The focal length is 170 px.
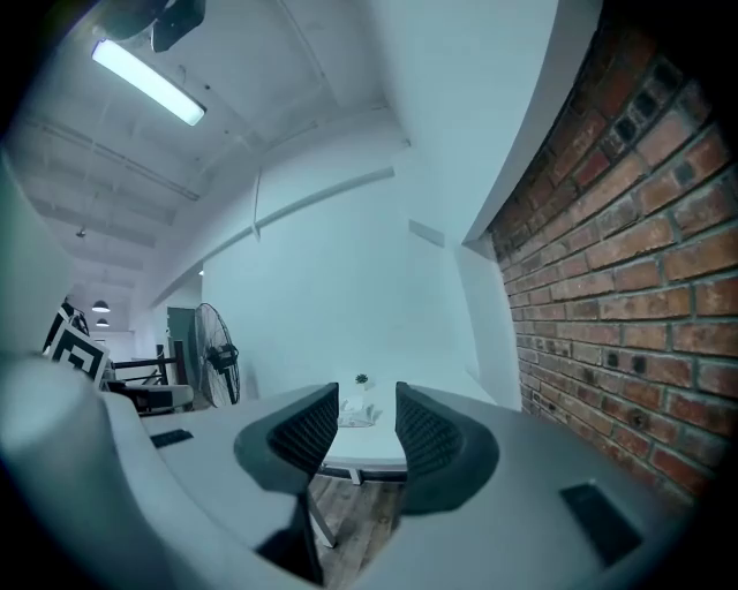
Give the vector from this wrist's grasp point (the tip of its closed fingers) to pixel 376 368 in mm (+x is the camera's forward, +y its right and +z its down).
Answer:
(859, 45, 347)

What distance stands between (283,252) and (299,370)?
0.87 meters

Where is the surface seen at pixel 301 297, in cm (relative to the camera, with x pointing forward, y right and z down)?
(113.9, -46.4, -0.7)

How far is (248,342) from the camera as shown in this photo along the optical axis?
4.027 ft

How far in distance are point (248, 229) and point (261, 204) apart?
253 mm

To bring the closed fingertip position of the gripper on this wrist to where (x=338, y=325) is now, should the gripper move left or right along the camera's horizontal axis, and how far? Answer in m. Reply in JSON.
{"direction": "left", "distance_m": 0.185}

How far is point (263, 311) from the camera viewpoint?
121.4cm

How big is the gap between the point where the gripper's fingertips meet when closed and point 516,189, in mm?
736

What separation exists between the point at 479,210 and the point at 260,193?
68.88 inches

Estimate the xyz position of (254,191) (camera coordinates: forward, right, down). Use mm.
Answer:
(1339, -1109, -1030)

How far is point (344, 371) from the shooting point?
3.314 ft

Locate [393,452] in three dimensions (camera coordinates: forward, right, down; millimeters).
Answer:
(363, 62, 397)

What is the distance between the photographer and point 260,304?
1230mm

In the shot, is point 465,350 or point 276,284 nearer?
point 465,350

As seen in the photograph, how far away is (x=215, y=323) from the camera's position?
1370 millimetres

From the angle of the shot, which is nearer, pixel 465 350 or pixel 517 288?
pixel 517 288

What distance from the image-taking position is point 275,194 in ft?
4.13

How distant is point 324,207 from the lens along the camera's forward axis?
1.18m

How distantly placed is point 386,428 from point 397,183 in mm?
1355

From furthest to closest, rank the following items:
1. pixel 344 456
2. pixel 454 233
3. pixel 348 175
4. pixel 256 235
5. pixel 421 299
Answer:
pixel 256 235, pixel 348 175, pixel 421 299, pixel 454 233, pixel 344 456

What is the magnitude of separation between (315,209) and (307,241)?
0.27 m

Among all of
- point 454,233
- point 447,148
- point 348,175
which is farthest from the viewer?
point 348,175

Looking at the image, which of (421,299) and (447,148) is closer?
(447,148)

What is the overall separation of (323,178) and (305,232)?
1.473 ft

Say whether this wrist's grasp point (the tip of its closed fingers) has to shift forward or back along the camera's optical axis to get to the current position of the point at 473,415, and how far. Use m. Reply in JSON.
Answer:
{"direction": "back", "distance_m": 0.044}

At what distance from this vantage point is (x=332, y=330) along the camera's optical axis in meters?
1.06

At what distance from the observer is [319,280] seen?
1.12m
